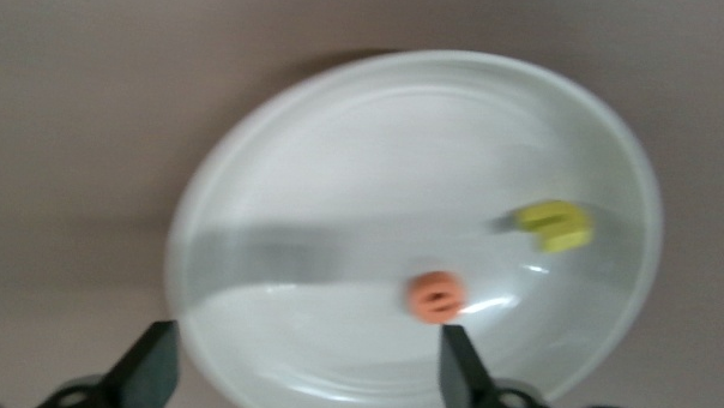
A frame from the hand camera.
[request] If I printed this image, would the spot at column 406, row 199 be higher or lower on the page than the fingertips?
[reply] Higher.
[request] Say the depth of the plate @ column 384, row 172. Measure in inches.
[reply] Approx. 7.4 in.
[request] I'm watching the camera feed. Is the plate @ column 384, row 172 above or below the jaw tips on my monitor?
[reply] Above.
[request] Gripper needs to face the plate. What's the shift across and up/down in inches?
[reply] Right: 1.1 in, then up: 2.2 in.
